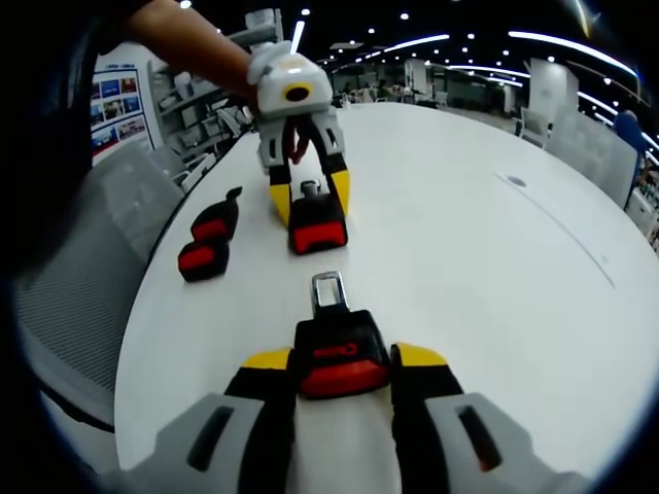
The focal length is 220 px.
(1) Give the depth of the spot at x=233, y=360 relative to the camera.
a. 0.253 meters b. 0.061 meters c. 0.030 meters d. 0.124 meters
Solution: d.
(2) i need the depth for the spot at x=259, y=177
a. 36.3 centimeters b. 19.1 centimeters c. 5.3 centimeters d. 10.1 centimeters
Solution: a.
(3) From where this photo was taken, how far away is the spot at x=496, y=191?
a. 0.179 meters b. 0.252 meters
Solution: b.
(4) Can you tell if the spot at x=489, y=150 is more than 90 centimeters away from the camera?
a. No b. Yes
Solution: a.
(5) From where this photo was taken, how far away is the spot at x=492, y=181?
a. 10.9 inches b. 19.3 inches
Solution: a.
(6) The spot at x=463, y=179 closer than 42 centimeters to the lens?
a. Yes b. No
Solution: a.
